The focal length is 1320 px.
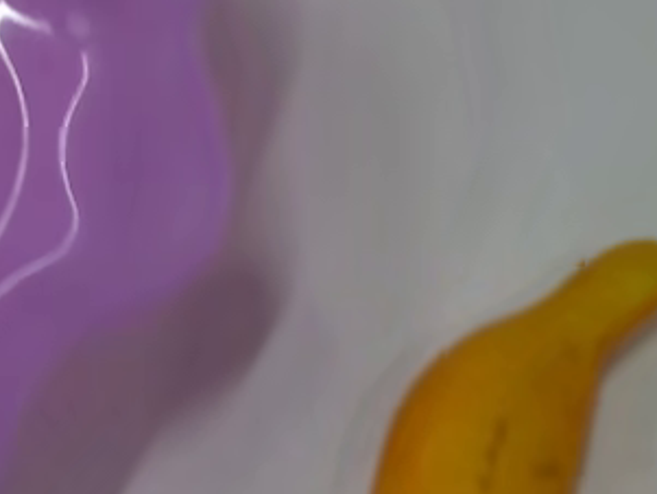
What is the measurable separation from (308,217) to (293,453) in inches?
2.14

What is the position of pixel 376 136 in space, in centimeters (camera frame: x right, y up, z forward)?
(1.1, 2.6, 30.8)

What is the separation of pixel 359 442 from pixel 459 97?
0.084 metres

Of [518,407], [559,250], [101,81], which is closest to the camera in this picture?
[518,407]

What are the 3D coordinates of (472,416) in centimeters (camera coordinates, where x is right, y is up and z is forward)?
(2.8, -3.3, 25.4)

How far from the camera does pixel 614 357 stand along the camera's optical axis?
0.281 m

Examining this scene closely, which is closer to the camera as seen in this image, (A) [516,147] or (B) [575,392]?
(B) [575,392]

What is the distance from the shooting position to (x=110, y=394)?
298 mm

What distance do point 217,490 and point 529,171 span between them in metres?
0.099

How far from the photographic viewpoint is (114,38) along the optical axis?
31.8cm

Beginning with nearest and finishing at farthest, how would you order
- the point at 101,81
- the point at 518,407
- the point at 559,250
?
the point at 518,407, the point at 559,250, the point at 101,81

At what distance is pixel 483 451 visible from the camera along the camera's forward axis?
251 millimetres

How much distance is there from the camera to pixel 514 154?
11.81 inches

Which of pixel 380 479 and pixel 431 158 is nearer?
pixel 380 479

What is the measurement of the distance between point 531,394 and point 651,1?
0.105 m

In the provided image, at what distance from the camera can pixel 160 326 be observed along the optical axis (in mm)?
302

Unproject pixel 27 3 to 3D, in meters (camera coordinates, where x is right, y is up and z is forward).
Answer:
(-0.075, 0.061, 0.330)

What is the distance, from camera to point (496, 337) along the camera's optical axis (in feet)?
0.880

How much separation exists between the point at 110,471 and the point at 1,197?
73 mm

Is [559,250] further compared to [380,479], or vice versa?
[559,250]

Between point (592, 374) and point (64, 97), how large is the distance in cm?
14.4

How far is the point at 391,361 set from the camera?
28.9 centimetres

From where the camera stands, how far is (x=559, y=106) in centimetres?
30.2
